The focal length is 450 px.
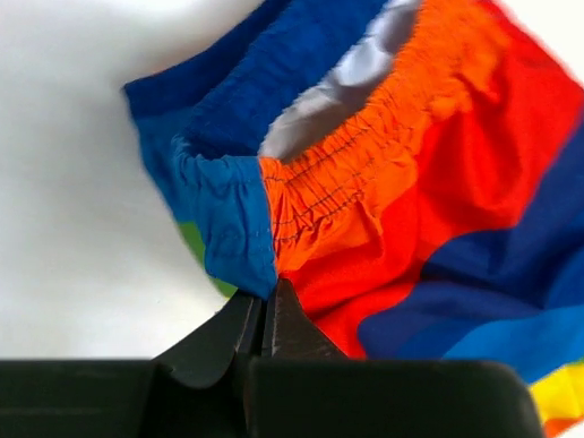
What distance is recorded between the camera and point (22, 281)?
248 millimetres

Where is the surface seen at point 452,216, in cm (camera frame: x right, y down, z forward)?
(9.7, -0.1, 26.9)

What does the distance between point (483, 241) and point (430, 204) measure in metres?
0.045

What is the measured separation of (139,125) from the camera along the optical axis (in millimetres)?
215

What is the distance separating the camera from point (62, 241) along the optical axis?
0.795ft

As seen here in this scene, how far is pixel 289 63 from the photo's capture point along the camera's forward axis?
195 millimetres

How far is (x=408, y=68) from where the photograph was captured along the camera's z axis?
0.224 metres

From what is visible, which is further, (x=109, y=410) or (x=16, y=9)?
(x=16, y=9)

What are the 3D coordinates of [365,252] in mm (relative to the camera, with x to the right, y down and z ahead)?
(41, 19, 247)

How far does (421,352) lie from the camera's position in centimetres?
25.1

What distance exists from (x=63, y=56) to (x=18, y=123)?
3.9 centimetres

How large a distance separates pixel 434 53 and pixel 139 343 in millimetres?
256

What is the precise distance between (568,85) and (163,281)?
271 millimetres

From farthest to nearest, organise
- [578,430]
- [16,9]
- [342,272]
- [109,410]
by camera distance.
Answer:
1. [578,430]
2. [342,272]
3. [16,9]
4. [109,410]

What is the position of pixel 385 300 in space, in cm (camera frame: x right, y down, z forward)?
(5.7, 5.0, 26.9)

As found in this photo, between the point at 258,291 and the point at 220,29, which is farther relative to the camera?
the point at 220,29

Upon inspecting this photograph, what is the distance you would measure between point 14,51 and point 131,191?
82 mm

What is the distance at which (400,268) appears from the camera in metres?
0.267

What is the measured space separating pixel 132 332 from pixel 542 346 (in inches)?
10.41

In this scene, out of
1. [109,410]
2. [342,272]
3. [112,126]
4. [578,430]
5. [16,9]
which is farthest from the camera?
[578,430]

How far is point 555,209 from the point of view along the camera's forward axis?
0.903 feet

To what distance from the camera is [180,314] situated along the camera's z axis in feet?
0.970

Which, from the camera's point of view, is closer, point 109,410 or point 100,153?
point 109,410
